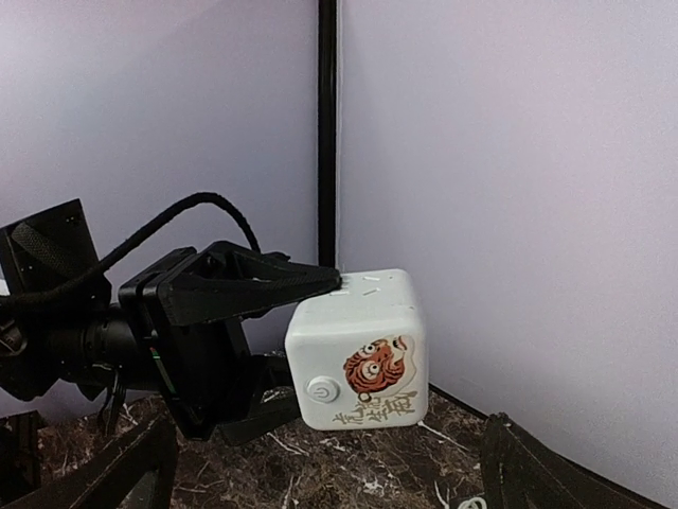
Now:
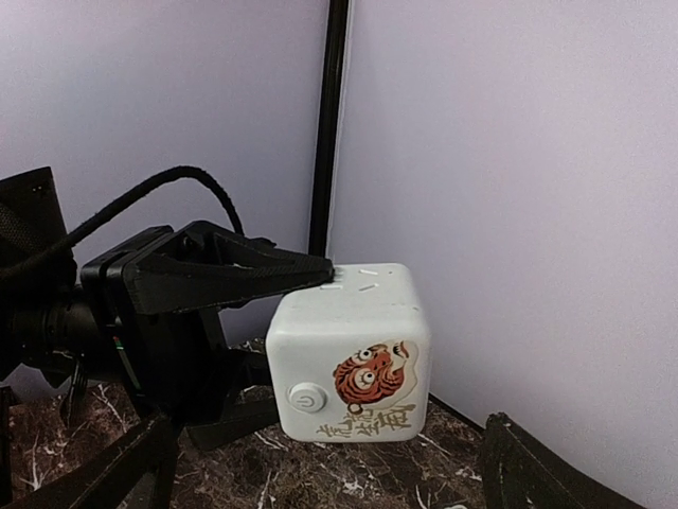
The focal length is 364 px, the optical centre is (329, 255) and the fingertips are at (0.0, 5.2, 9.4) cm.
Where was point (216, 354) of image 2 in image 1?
[241, 360]
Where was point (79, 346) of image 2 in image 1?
[117, 358]
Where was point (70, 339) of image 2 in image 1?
[108, 353]
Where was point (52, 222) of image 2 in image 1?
[85, 248]
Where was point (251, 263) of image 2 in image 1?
[268, 276]
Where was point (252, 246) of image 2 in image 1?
[268, 261]
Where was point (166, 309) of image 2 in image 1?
[197, 320]
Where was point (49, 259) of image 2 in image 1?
[85, 282]
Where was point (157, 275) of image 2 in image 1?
[187, 291]
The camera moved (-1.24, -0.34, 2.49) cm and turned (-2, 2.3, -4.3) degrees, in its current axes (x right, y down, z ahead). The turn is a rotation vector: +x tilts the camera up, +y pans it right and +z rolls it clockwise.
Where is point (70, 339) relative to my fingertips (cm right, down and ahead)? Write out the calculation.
Same point in image 1: (108, 353)
Lens distortion: too large to triangulate
Estimated depth ≈ 15.2 cm
Right of the camera ≈ -13.4 cm
Down from the camera ≈ 4.4 cm
From the fingertips = (right, down, depth) - fingertips = (-13.4, 4.4, 15.2) - (0.0, 5.2, 9.4) = (-13.4, -0.8, 5.8) cm
Would the fingertips close on that exact spot? no
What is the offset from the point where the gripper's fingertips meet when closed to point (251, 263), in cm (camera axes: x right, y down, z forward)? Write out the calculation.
Same point in image 1: (268, 276)
Lens distortion: small
With the camera's turn undone = (268, 276) rotated by (2, -2.3, 4.3) degrees = (252, 258)
Shift in y = 258 - 263 = -5 px, too small to triangulate
Estimated depth ≈ 16.1 cm
Right of the camera = (x - centre x) * depth / focal length = (251 - 329) * 16.1 / 364 = -3.5 cm
Down from the camera = (y - centre y) * depth / focal length = (263 - 255) * 16.1 / 364 = 0.4 cm
From the fingertips = (right, down, depth) - fingertips = (-3.5, 0.4, 16.1) - (0.0, 5.2, 9.4) = (-3.5, -4.8, 6.7) cm
Would the fingertips close on that exact spot? no
